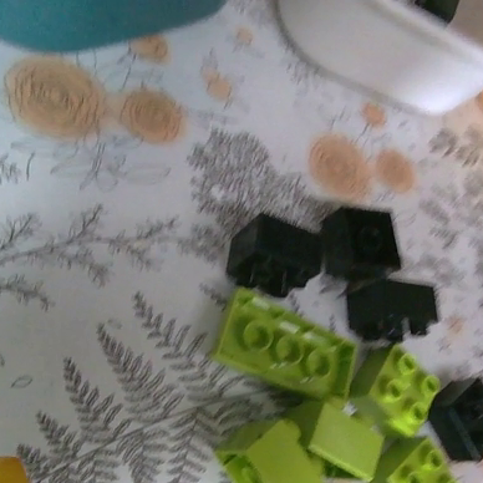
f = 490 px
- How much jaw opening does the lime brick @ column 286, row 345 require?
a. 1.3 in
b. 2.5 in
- a
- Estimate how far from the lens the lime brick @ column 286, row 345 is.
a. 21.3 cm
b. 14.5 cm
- a
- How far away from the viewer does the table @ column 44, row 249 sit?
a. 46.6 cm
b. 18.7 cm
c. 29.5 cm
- b
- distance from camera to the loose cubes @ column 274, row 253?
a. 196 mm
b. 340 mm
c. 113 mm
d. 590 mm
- a
